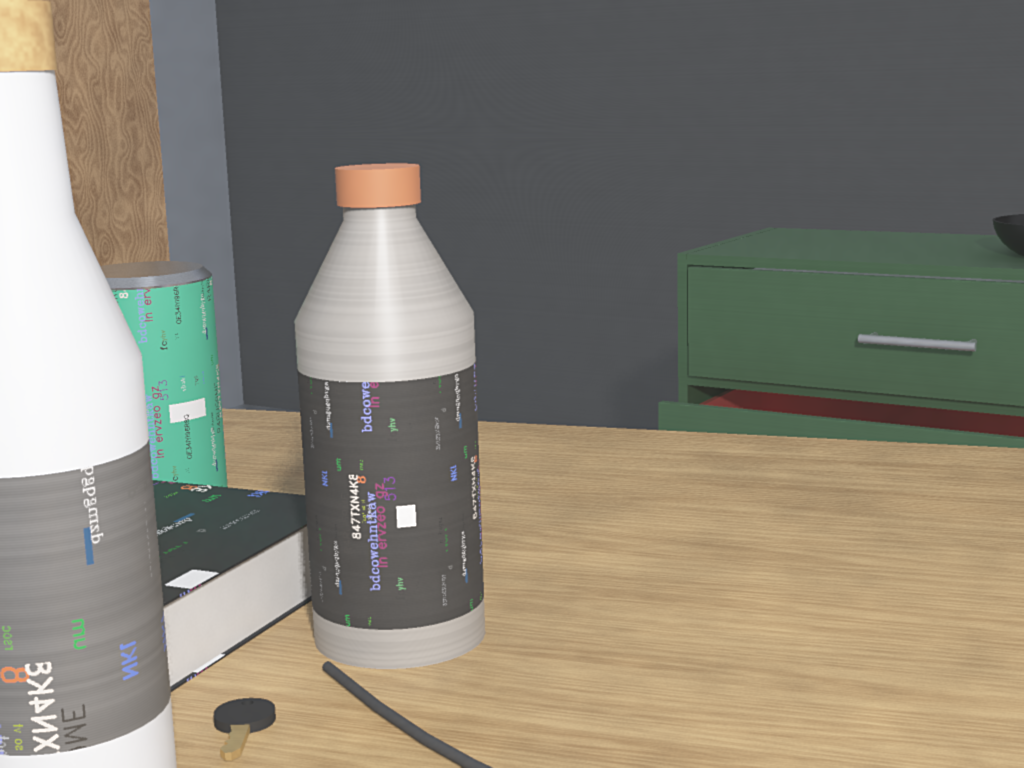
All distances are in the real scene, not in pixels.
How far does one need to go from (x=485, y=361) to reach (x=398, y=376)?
396.2cm

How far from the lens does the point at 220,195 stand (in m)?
4.851

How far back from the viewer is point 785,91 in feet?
12.528

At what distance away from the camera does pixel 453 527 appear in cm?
53.6

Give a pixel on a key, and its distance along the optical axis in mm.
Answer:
[242,722], 488 mm

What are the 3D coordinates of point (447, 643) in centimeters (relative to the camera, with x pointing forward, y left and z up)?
(54.2, 2.3, -9.4)

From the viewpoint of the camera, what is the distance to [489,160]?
14.202ft

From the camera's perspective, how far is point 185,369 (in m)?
0.689

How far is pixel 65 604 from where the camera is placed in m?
0.382

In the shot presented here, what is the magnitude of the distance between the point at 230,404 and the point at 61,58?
4292 millimetres

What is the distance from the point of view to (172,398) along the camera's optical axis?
2.256 ft

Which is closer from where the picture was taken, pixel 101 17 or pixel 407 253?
pixel 407 253

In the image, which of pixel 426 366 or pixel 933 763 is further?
pixel 426 366

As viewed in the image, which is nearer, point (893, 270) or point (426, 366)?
point (426, 366)

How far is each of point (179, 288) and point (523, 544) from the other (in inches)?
7.71

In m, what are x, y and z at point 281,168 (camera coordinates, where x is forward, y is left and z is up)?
(4.745, 0.734, 0.686)

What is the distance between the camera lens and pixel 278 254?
4822 millimetres

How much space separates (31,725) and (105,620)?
0.033 m
